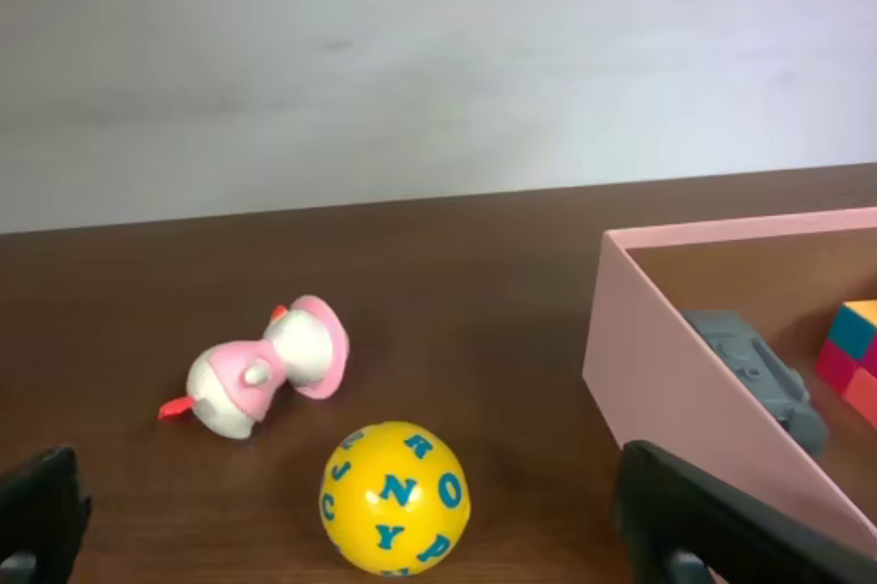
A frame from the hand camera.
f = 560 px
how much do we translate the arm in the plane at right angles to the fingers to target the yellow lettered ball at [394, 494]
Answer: right by 1.6cm, then down by 10.7cm
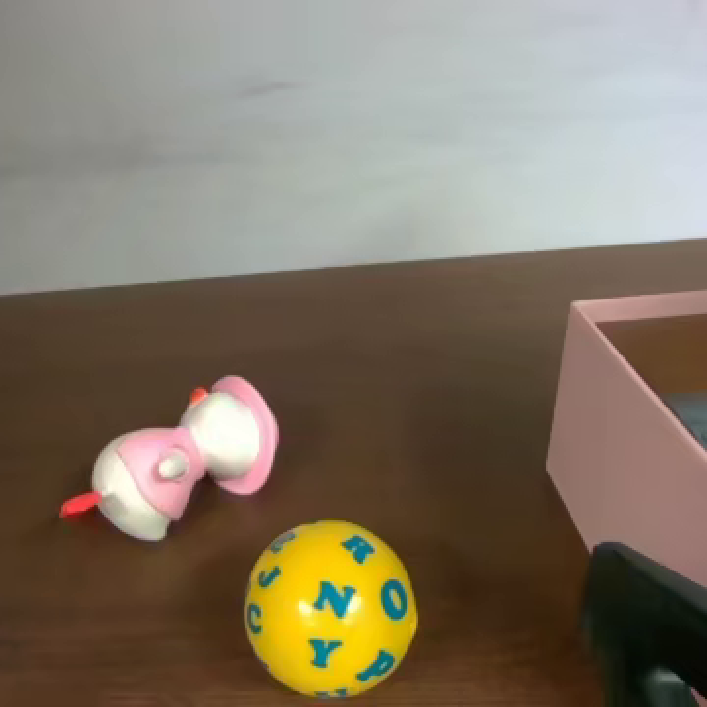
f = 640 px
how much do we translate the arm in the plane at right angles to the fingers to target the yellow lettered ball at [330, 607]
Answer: right by 1.6cm, then down by 10.8cm
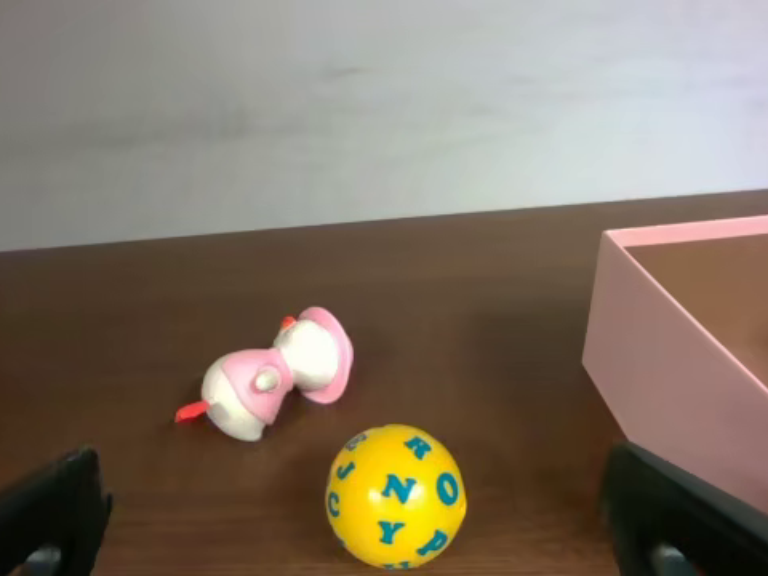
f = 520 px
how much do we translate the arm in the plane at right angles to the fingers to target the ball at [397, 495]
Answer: right by 1.7cm, then down by 11.1cm
